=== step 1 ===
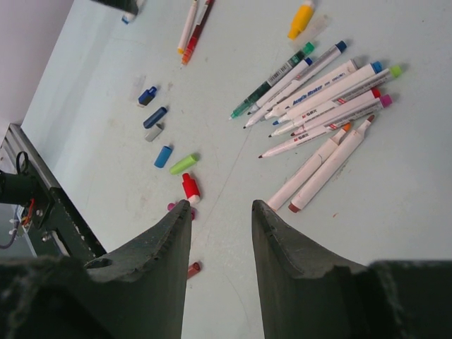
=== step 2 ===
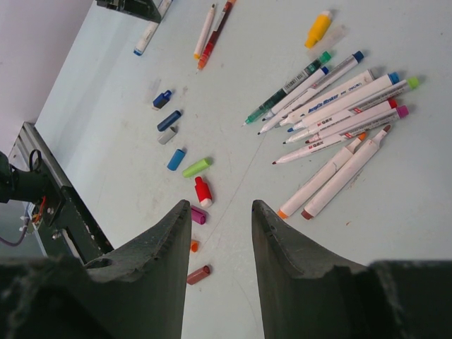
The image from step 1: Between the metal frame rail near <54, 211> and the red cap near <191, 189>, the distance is 359 millimetres.
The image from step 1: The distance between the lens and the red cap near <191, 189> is 368 millimetres.
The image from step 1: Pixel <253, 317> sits 300 millimetres from the camera.
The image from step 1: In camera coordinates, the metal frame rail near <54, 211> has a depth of 577 millimetres.
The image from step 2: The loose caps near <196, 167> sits 392 millimetres from the camera.
